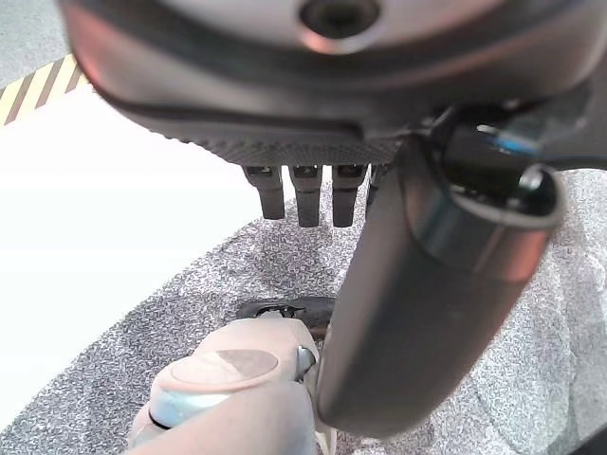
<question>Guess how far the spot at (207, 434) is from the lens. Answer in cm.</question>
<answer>Estimated at 10.1 centimetres.</answer>
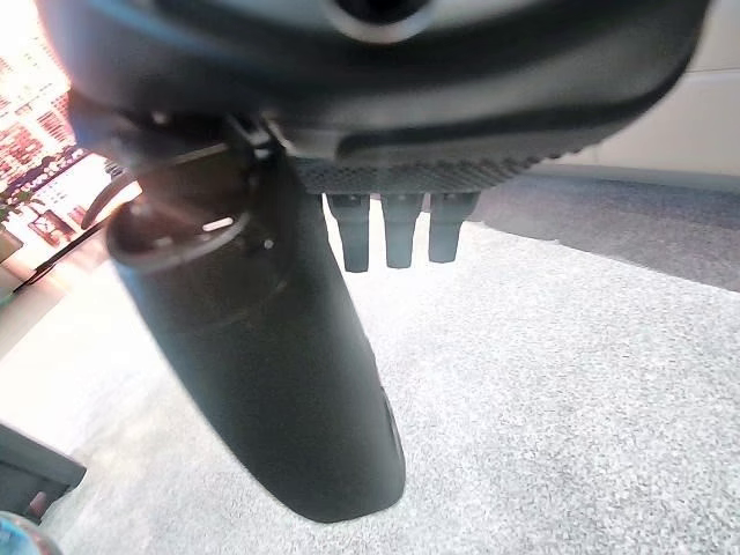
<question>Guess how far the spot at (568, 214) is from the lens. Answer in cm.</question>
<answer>Estimated at 66.0 centimetres.</answer>
